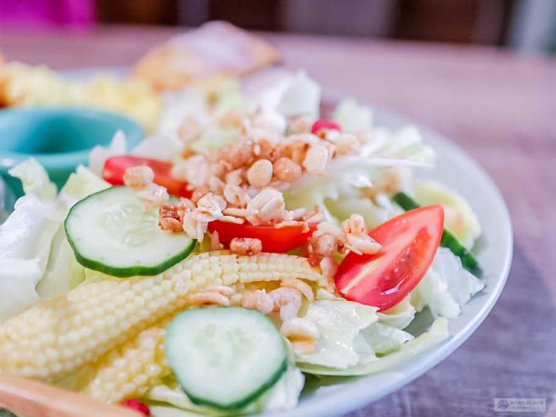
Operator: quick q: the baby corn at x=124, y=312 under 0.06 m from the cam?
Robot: No.
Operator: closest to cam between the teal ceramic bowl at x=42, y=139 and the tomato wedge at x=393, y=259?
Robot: The tomato wedge.
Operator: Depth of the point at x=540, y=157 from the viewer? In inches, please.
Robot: 12.4 in.
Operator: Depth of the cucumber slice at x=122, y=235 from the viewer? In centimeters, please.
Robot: 16.8 cm.
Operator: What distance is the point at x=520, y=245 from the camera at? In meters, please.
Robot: 0.244 m.
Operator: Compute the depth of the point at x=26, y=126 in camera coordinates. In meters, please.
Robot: 0.256 m.
